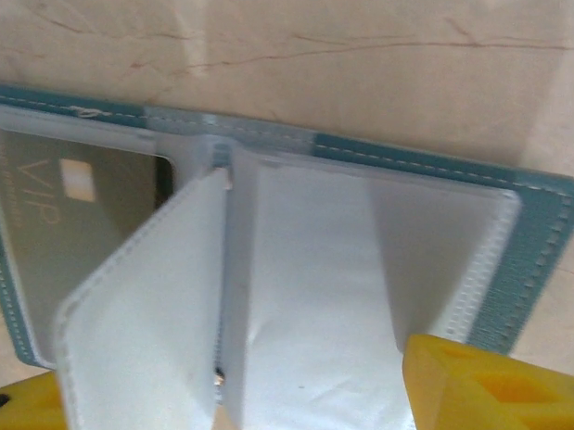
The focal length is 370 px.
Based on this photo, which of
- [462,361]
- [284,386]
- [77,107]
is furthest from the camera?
[284,386]

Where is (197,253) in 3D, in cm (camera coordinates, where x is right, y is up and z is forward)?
(-2.2, -0.9, 8.7)

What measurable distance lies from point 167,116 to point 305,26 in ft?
0.131

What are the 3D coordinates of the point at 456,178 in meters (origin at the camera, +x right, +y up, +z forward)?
(0.040, 0.009, 0.087)

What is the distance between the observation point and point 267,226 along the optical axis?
96 millimetres

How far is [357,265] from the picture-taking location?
3.80 inches

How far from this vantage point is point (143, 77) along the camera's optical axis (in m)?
0.089

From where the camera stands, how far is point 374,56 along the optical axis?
3.13 inches

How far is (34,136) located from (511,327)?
143 millimetres

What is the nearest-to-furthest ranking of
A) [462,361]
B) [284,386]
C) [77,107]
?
[462,361] → [77,107] → [284,386]

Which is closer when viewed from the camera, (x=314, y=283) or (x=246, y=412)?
(x=314, y=283)

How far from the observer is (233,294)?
0.107 metres

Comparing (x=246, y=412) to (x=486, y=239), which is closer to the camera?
(x=486, y=239)

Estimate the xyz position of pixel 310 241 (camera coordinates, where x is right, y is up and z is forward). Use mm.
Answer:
(6, -7, 96)

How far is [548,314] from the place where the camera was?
0.099 m

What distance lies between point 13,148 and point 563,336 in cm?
16.4

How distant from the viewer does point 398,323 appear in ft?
0.335

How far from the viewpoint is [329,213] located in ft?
0.303

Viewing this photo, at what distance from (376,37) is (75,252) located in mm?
107

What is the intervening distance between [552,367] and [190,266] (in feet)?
0.353

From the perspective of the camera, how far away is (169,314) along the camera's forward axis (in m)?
0.079

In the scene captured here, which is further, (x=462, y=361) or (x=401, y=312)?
(x=401, y=312)

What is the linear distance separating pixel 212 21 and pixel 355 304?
8.0cm
